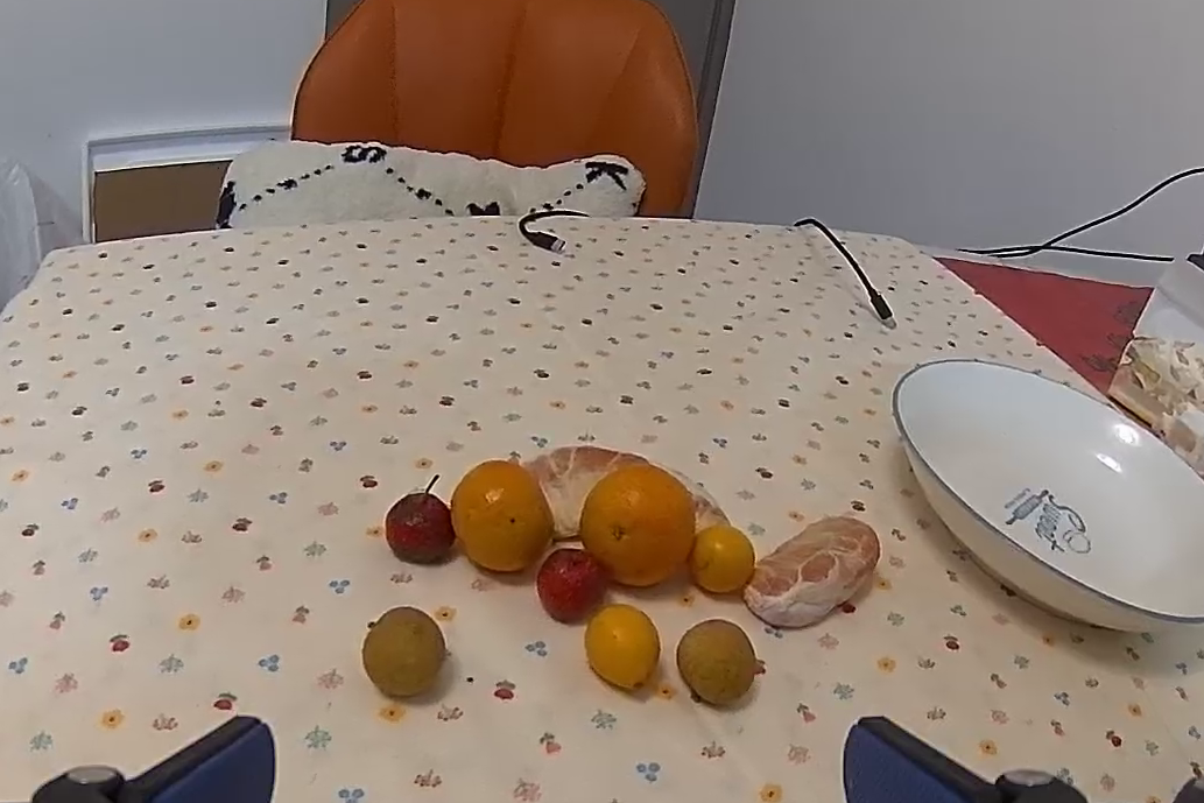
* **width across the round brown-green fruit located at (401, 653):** 2.7cm.
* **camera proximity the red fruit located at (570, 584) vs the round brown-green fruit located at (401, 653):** The round brown-green fruit.
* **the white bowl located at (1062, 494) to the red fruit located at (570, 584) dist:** 29.1cm.
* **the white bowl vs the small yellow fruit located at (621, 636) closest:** The small yellow fruit.
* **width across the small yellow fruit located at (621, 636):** 2.5cm.
